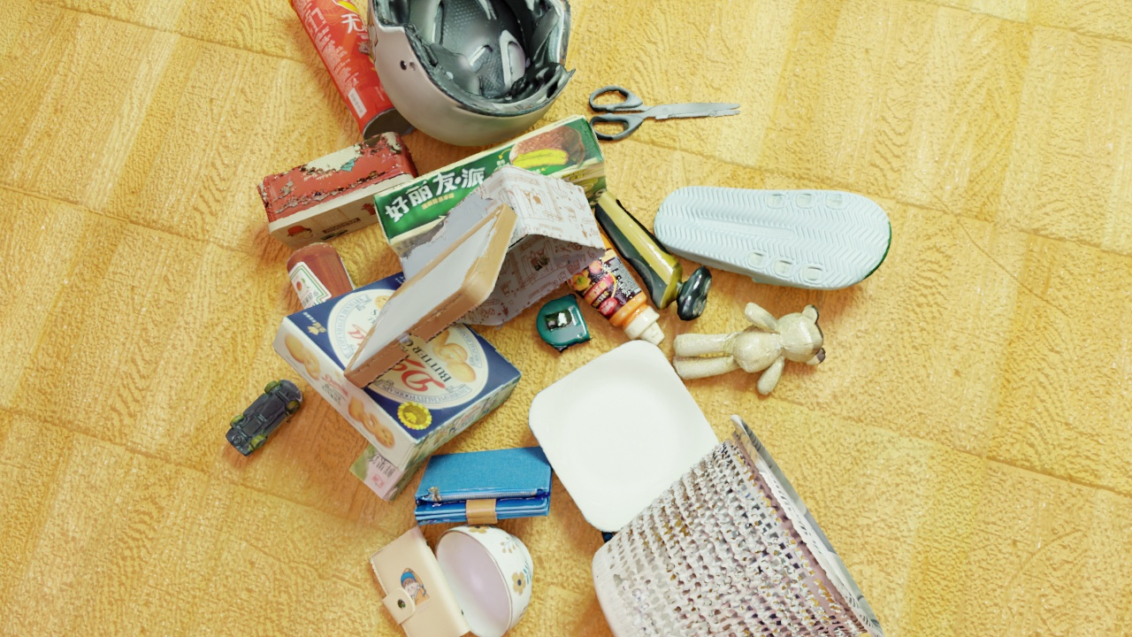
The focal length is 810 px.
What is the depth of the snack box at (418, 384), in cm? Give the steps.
Edge pixels: (331, 297), (467, 428)
Physical size across the view ≈ 19.1 cm
Size in the image = sqrt((467 - 331)^2 + (428 - 297)^2) = 189 px
Distance = focal length * physical size / size in the image = 810 * 19.1 / 189 = 81.9 cm
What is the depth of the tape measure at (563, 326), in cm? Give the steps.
Edge pixels: (551, 300), (569, 346)
Physical size across the view ≈ 5.4 cm
Size in the image = sqrt((569 - 551)^2 + (346 - 300)^2) = 49 px
Distance = focal length * physical size / size in the image = 810 * 5.4 / 49 = 89.3 cm
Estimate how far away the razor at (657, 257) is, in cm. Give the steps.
Edge pixels: (595, 216), (706, 302)
Physical size across the view ≈ 15.0 cm
Size in the image = sqrt((706 - 595)^2 + (302 - 216)^2) = 140 px
Distance = focal length * physical size / size in the image = 810 * 15.0 / 140 = 86.8 cm
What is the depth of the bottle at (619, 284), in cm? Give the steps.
Edge pixels: (596, 260), (656, 345)
Physical size across the view ≈ 11.3 cm
Size in the image = sqrt((656 - 596)^2 + (345 - 260)^2) = 104 px
Distance = focal length * physical size / size in the image = 810 * 11.3 / 104 = 88.0 cm
